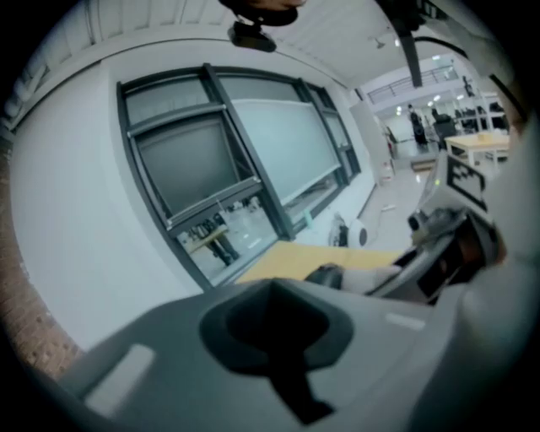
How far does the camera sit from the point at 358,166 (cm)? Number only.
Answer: 215.9
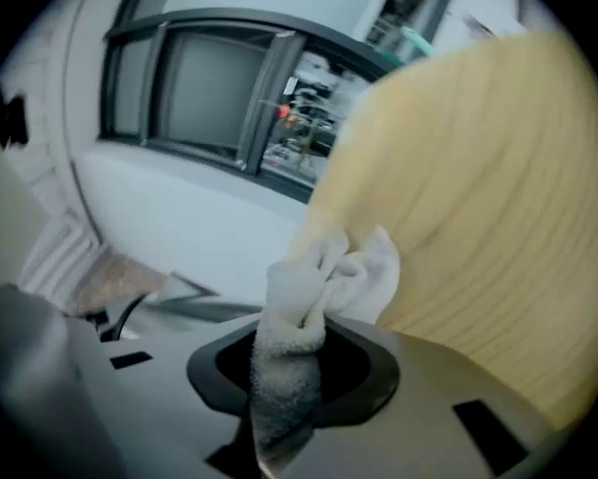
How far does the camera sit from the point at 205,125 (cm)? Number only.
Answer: 79.7
